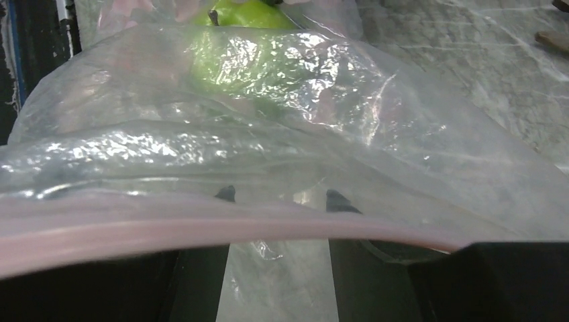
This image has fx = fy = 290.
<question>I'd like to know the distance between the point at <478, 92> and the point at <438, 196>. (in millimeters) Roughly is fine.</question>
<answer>77 mm</answer>
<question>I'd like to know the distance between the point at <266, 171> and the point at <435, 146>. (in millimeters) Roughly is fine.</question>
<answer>116 mm</answer>
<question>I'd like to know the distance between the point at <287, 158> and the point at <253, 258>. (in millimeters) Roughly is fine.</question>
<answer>88 mm</answer>
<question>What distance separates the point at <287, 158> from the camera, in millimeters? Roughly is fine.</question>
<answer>182 mm</answer>
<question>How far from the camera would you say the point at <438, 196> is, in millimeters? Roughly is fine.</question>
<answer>195 mm</answer>
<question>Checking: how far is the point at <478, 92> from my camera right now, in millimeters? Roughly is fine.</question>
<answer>198 mm</answer>
